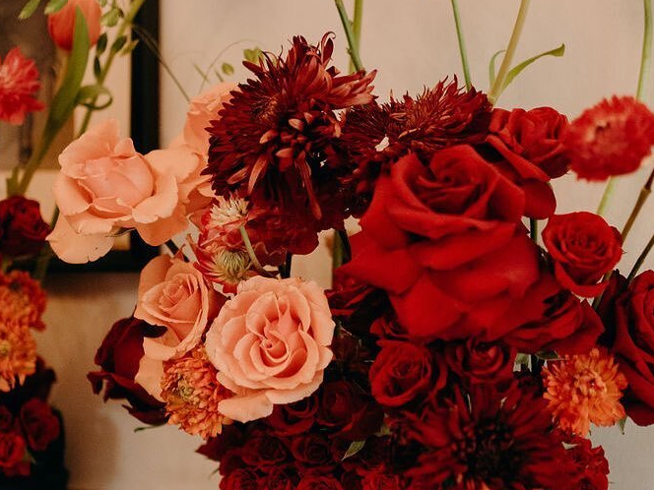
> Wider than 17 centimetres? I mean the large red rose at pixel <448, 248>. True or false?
false
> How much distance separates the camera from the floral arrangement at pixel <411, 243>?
Somewhere near 112.1 centimetres.
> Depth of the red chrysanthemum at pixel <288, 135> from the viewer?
I'd estimate 116.5 centimetres.
